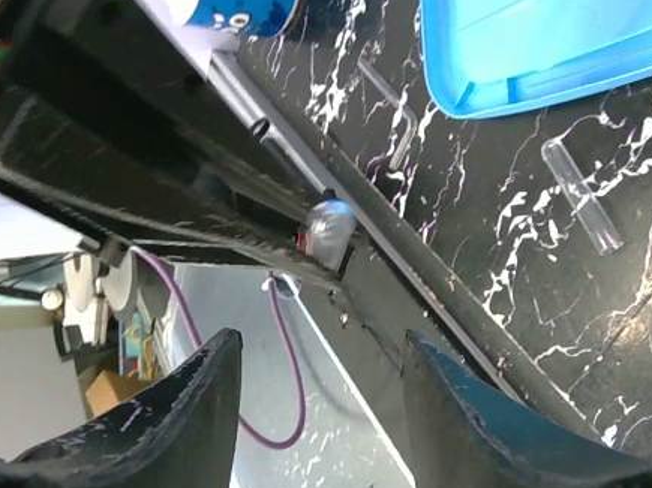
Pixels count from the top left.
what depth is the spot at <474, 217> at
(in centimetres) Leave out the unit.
41.2
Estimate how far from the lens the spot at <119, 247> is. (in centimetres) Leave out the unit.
23.2
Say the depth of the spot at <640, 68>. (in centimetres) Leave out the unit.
29.9
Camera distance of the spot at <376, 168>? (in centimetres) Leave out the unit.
50.3
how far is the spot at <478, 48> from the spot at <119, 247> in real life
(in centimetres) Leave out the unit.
27.5
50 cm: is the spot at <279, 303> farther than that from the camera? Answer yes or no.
Yes.
